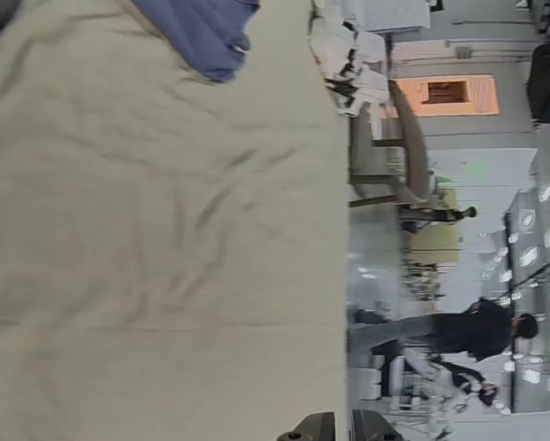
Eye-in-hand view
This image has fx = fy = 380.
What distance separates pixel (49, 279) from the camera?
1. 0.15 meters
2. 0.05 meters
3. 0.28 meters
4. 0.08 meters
3

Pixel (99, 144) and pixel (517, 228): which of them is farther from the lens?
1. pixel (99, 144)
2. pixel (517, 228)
2

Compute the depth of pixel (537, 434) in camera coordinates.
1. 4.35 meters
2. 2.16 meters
1

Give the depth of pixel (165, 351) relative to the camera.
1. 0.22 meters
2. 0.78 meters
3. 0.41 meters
3

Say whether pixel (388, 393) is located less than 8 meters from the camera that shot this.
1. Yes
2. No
1

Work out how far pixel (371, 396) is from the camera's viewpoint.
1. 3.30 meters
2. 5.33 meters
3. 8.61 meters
1

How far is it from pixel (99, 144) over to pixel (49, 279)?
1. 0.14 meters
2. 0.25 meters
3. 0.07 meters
1

